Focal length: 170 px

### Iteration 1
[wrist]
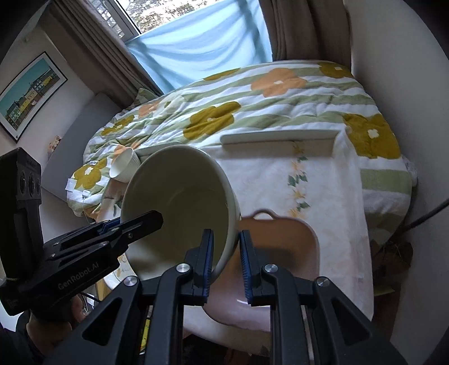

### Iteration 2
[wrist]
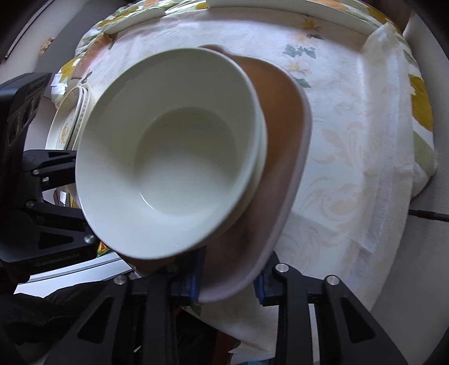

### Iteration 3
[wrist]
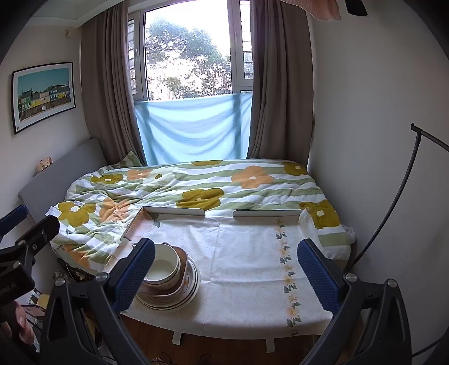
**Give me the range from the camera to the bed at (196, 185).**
112 cm

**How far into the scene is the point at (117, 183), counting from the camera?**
110 cm

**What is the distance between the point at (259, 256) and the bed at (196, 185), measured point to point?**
75 cm

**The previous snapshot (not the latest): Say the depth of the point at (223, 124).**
12 cm

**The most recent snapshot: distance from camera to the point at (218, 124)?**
153 cm

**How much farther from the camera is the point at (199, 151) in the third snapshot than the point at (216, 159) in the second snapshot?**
151 cm

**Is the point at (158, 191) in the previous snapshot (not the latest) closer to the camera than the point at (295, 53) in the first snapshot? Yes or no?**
Yes

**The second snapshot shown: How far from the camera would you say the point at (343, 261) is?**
10 cm

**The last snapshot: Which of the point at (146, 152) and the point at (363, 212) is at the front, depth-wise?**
The point at (363, 212)

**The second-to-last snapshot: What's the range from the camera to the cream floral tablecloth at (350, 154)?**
10 cm

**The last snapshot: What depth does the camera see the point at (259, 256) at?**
46 cm

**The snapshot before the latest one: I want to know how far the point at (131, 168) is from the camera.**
13 cm

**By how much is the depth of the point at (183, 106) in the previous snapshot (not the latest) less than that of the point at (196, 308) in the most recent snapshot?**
21 cm

